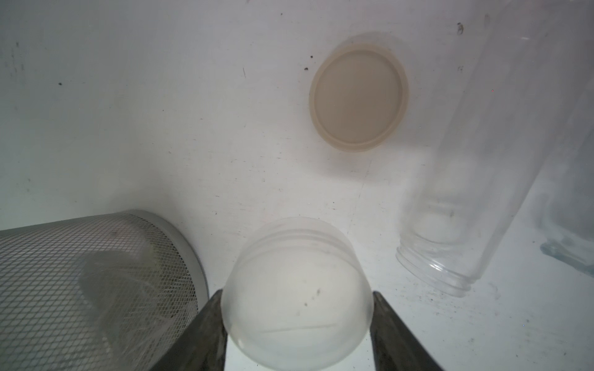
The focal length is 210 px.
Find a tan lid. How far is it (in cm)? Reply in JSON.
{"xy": [359, 85], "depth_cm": 18.0}
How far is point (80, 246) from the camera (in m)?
0.16
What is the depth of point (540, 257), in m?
0.17
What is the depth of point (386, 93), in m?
0.18
